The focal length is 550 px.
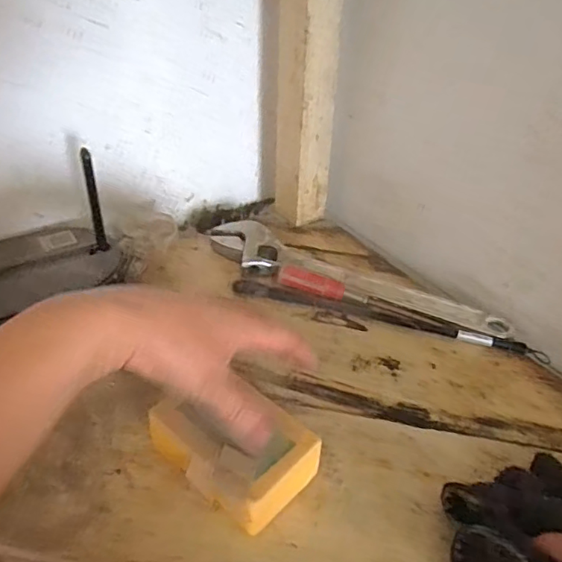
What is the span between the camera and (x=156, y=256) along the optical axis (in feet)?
1.67

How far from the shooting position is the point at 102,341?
27.2 cm

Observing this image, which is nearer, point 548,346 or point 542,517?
point 542,517

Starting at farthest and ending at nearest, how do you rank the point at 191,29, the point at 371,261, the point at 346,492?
1. the point at 371,261
2. the point at 191,29
3. the point at 346,492

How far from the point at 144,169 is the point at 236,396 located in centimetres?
31.3

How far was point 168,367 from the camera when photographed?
290 millimetres

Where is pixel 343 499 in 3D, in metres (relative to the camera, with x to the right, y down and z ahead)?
(0.039, 0.137, 0.341)

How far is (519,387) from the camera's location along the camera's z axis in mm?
416

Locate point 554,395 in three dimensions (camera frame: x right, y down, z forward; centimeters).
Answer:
(20.6, 8.6, 41.2)

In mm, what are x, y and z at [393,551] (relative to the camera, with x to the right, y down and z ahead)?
(65, 157, 316)

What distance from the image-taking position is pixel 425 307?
18.83 inches

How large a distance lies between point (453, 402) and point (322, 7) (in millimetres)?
340

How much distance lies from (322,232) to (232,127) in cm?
14.6

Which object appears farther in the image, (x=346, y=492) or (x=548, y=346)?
(x=548, y=346)

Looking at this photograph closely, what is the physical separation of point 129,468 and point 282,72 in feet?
1.21

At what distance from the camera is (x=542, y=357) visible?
0.44 meters

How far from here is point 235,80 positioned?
1.779 feet

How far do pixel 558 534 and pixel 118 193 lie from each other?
0.45 m

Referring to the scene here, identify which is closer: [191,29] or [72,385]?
[72,385]

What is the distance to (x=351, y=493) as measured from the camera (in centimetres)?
34.4

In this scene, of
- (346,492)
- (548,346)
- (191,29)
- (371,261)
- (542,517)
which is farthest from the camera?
(371,261)

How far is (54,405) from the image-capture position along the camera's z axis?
0.866 feet

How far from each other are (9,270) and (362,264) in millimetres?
321
